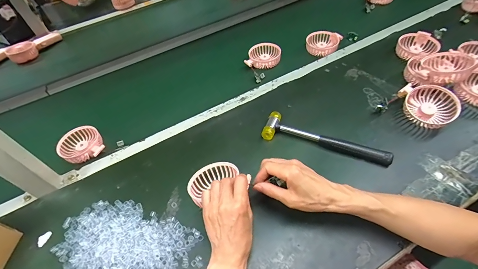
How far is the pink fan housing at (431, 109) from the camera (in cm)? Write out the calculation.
Endpoints: (402, 108), (461, 108)
Actual size ≈ 12.0 cm
Size in pixels = 461 − 402 = 59 px
Focal length ≈ 250 px
Depth = focal length × actual size ÷ size in pixels = 250 × 12.0 ÷ 59 = 50.8 cm
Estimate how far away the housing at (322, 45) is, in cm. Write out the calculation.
Endpoints: (305, 39), (342, 39)
Actual size ≈ 10.8 cm
Size in pixels = 342 − 305 = 37 px
Depth = focal length × actual size ÷ size in pixels = 250 × 10.8 ÷ 37 = 73.0 cm
